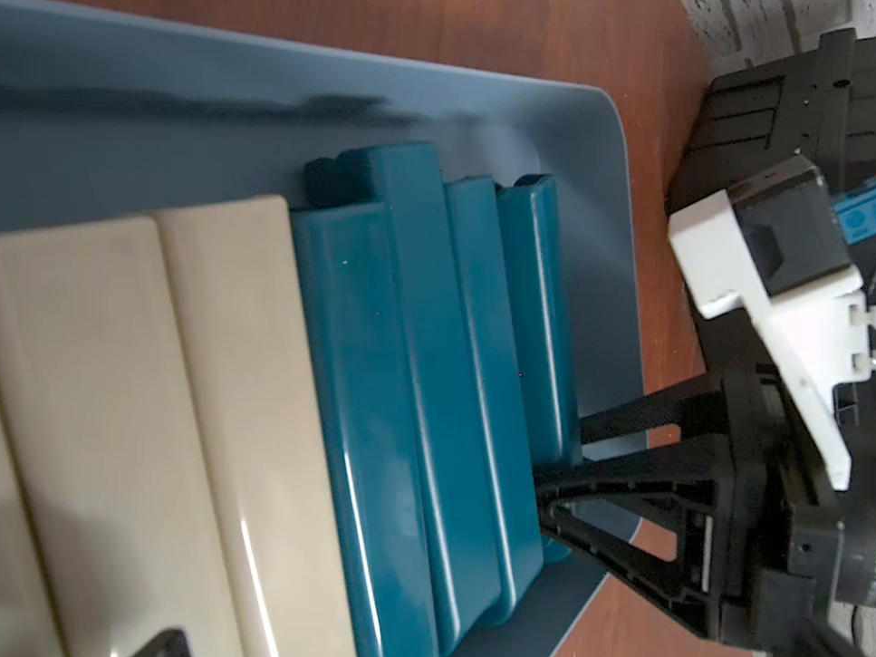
how far sideways is the cream bars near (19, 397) from the tool tip
Measure in millimeters. Format: JSON Positive means left.
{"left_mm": 71}
How much reach is still needed along the approach axis to get level with the cream bars? Measure in millimeters. Format: JSON
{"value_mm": 11}
How far above or below the gripper's pointing line is the cream bars in the wrist camera image? Measure in millimeters. Format: JSON Count down as positive.
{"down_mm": -34}
